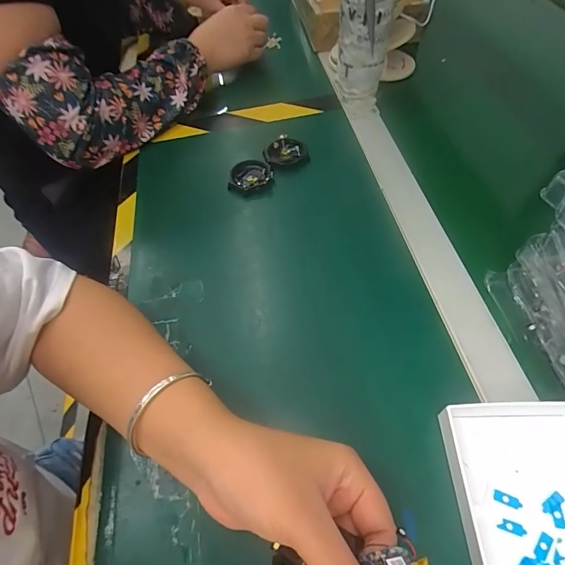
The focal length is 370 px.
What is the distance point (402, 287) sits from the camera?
1.820 ft

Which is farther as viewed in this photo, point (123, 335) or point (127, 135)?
point (127, 135)

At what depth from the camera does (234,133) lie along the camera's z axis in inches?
19.41

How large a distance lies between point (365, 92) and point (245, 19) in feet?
0.65

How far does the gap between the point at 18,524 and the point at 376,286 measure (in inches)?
18.80

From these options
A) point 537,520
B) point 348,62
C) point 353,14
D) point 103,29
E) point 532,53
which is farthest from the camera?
point 532,53

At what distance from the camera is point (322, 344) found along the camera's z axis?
0.61 meters

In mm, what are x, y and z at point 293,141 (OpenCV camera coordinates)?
(14, -178, 459)

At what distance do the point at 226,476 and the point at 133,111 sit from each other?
1.418ft

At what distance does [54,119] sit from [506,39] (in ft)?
2.81

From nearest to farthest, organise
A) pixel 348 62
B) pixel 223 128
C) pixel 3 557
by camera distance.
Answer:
pixel 3 557, pixel 348 62, pixel 223 128

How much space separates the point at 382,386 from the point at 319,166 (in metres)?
0.36

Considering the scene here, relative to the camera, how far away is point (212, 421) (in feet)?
0.73

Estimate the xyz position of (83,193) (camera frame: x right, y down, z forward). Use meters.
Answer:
(-0.316, -0.142, 0.573)

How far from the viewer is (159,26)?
64.8 centimetres

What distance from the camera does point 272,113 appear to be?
0.50 metres

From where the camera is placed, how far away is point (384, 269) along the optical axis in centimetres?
55.3

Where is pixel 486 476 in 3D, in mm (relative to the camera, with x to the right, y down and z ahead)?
(137, 130, 259)

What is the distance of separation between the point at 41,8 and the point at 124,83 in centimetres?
10.0

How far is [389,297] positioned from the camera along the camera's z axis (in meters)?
0.57

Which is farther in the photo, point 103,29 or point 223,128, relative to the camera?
point 103,29

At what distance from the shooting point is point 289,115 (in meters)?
0.50
